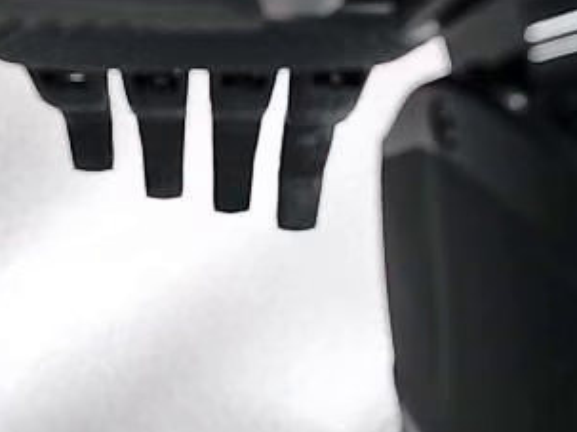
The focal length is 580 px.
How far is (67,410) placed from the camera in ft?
1.777

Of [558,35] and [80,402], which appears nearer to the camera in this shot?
[558,35]

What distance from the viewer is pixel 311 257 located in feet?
2.404

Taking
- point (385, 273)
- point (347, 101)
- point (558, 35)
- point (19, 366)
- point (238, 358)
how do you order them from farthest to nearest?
point (238, 358), point (19, 366), point (347, 101), point (385, 273), point (558, 35)

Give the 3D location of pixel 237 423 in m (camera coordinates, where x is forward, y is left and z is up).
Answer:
(0.641, 0.058, -0.233)

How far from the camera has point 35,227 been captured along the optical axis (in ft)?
1.801

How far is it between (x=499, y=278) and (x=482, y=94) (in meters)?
0.021

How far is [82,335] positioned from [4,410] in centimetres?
10.2

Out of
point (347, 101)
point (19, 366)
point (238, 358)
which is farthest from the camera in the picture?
point (238, 358)

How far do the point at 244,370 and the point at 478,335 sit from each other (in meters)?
0.606

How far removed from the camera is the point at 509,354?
75mm

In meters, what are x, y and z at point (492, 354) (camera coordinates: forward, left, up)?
(0.076, -0.025, -0.017)

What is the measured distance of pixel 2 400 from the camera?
0.510 metres

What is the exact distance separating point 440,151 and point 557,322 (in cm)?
2.3

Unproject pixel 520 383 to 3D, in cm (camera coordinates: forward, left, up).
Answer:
(7.5, -2.8, -2.0)

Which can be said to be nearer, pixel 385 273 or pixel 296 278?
pixel 385 273

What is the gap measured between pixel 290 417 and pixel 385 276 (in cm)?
63.5

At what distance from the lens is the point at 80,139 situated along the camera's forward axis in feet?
0.445

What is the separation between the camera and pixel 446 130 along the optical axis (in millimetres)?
71

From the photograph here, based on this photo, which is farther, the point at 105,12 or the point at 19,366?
the point at 19,366

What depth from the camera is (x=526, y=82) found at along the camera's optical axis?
67 millimetres

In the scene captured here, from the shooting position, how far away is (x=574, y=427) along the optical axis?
2.88 inches

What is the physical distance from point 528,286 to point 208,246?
1.958 feet
